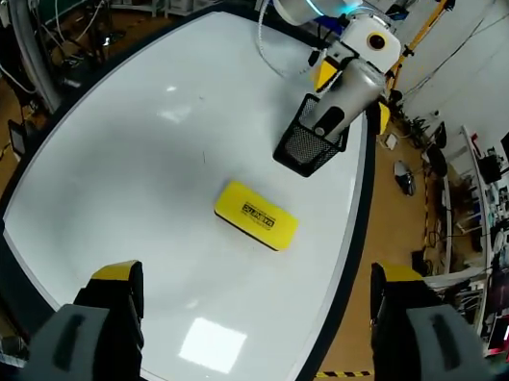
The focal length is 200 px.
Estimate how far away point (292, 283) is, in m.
0.257
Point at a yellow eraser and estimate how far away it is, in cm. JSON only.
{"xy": [240, 206], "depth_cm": 25.8}
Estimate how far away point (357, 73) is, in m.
0.167
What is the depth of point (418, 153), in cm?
190.4
